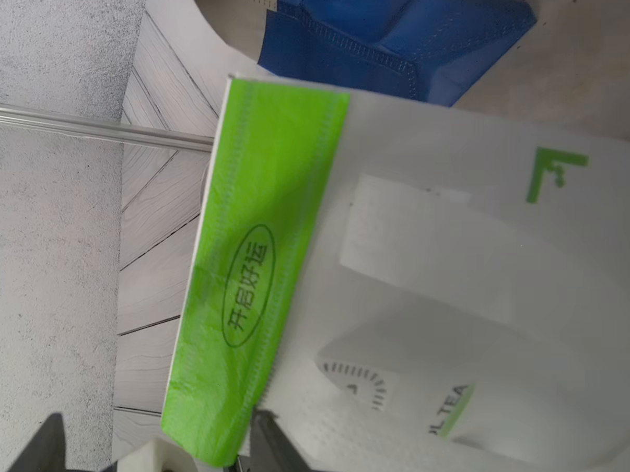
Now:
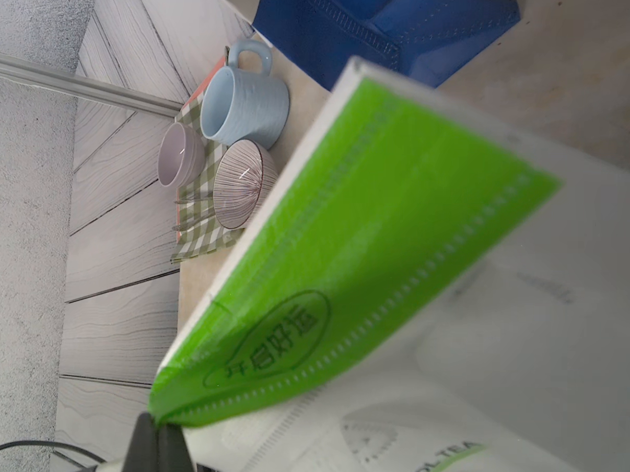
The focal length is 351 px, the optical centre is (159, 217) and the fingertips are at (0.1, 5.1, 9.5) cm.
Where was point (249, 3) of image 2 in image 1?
[253, 46]
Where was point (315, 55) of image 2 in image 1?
[327, 81]
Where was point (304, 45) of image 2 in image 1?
[313, 73]
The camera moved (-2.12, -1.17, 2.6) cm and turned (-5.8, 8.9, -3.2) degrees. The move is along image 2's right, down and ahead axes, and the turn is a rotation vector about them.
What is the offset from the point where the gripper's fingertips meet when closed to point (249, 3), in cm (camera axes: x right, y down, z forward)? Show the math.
Same point in image 1: (253, 46)
Lens distortion: small
With the camera's turn undone = (253, 46) rotated by (5.8, -8.9, 3.2) degrees = (210, 10)
Shift in x = 210 - 249 = -39 px
Pixels from centre = 210 - 159 = 51 px
Depth = (focal length × move right - pixels from centre × move ahead) / shift = (351 × (-2.12) - 51 × 2.6) / (-39) = (-744.12 - 132.6) / (-39) = -876.72 / (-39) = 22.5 cm
Right of the camera ≈ 5.8 cm
Down from the camera ≈ -12.9 cm
Offset = (right, down, depth) - fingertips = (5.8, -12.9, 22.5) - (0.1, 5.1, 9.5) = (5.7, -18.0, 13.0) cm
Would the fingertips close on that exact spot? no
